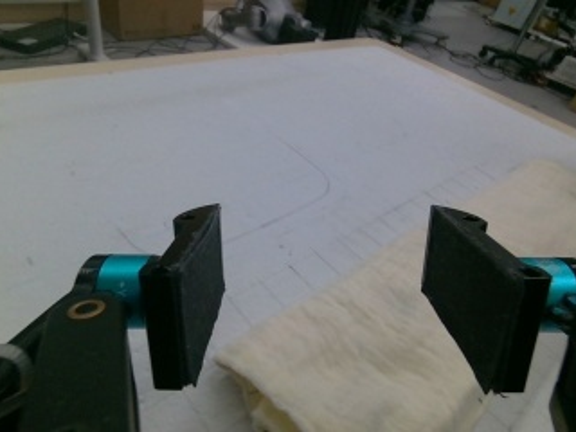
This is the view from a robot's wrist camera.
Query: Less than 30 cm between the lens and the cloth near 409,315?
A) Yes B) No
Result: A) Yes
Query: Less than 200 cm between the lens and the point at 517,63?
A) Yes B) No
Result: B) No
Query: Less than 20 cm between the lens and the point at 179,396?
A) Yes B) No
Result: A) Yes
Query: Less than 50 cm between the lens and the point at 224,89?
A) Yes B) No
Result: A) Yes
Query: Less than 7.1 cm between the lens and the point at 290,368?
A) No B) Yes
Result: A) No
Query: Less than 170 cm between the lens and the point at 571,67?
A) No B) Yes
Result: A) No
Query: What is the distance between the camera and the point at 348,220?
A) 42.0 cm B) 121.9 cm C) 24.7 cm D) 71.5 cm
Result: C) 24.7 cm
